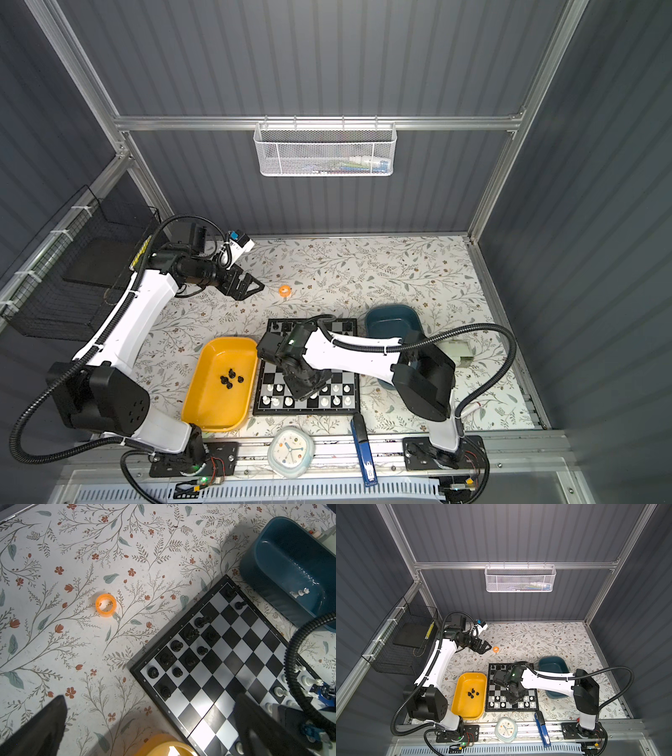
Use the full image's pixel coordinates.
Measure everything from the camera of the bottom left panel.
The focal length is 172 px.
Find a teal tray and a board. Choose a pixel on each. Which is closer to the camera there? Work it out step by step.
Teal tray: at (289, 559), depth ≈ 43.5 cm
Board: at (236, 660), depth ≈ 33.3 cm
Comparison: 33.3 < 43.5
Closer: board
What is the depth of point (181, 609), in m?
0.36
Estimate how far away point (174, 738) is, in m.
0.26
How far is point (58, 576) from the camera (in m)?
0.34
